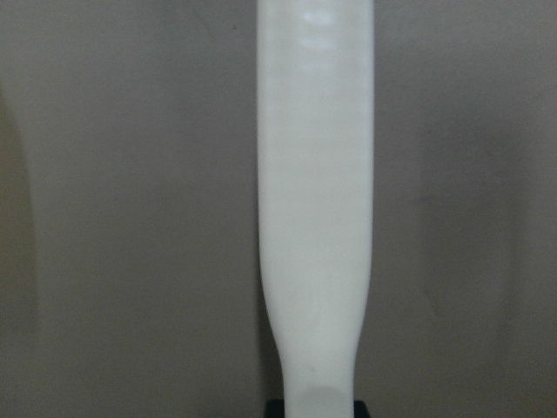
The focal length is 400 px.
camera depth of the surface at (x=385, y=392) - 259mm.
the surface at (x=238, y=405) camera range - 271mm.
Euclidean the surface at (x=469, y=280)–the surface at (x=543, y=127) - 101mm.
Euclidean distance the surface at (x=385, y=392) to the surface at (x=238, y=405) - 97mm.
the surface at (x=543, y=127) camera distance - 236mm.
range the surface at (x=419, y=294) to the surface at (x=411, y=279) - 11mm.
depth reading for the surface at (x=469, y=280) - 248mm.
